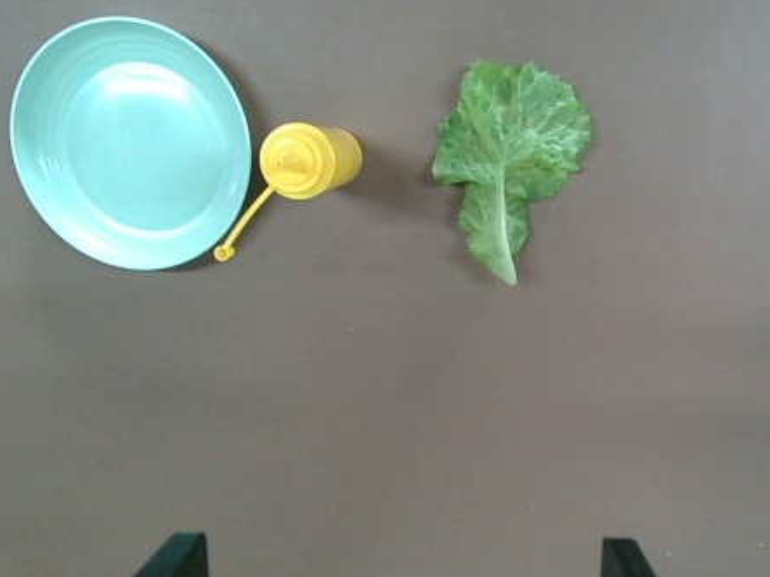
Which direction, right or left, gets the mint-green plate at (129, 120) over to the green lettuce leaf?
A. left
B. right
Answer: B
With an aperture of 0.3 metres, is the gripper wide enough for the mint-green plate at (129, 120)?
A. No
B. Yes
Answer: B
